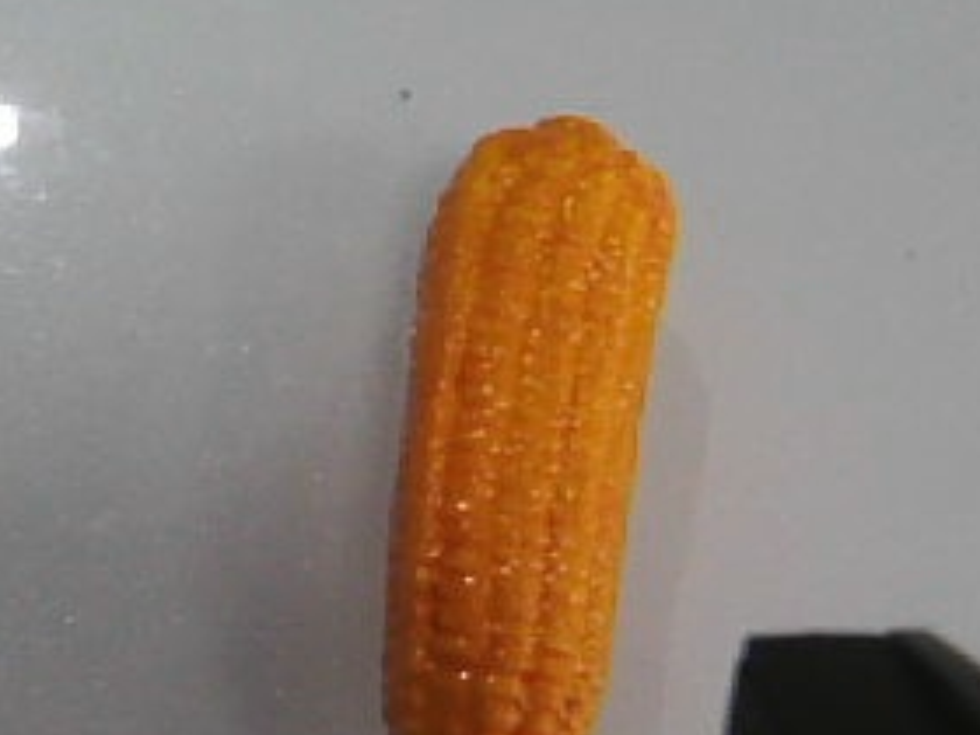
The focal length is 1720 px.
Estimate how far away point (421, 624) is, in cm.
29.0
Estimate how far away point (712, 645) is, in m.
0.32
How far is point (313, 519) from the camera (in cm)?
33.4
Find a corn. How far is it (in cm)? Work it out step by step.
Pixel: (551, 239)
Endpoints: (400, 474), (628, 510)
Size in the image = sqrt((628 - 400)**2 + (510 - 474)**2) = 231 px
True size ~ 4.0 cm
Distance from the camera = focal length * true size / size in the image = 1720 * 4.0 / 231 = 29.8 cm
